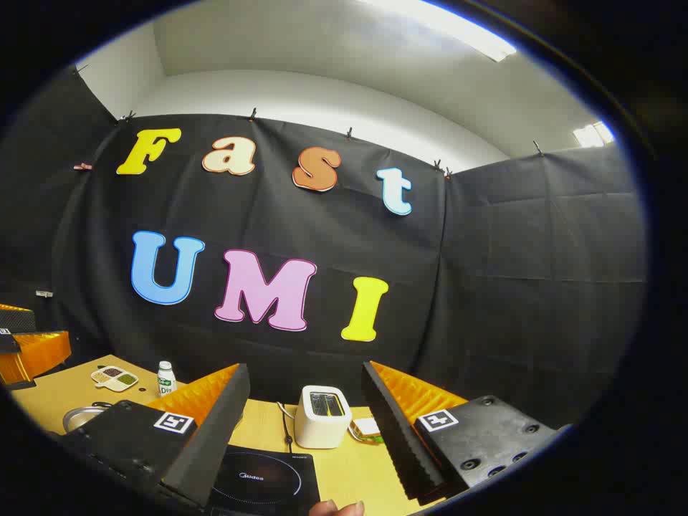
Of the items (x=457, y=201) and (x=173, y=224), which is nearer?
(x=173, y=224)

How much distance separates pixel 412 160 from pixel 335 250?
2.705 feet

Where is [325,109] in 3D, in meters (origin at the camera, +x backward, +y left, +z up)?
(-1.347, 0.075, 1.217)

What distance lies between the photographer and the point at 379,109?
158.7cm

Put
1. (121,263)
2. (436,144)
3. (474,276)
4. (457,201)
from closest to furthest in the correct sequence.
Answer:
(121,263), (474,276), (457,201), (436,144)

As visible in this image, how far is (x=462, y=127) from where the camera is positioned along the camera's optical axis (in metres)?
1.99

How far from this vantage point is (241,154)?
37.03 inches

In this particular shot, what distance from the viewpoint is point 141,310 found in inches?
26.28

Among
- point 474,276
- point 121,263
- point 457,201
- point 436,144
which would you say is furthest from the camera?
point 436,144

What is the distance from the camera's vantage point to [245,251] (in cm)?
87.8

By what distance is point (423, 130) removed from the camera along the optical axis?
1767 mm

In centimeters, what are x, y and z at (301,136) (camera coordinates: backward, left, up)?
(-108.7, 20.3, 75.4)

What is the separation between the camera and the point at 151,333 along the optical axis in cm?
67.7

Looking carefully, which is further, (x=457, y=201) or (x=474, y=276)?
(x=457, y=201)

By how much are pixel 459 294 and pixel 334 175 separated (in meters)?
0.87

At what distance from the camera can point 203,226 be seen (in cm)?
83.3

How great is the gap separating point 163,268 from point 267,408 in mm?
749

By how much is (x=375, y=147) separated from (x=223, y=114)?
0.94 m

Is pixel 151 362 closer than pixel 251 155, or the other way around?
pixel 151 362

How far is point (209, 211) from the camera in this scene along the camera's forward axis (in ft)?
2.79

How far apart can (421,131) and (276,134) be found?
1422mm

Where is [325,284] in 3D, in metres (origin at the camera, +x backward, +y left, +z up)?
(-0.939, 0.073, -0.121)

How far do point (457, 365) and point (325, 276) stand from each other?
2.392 ft
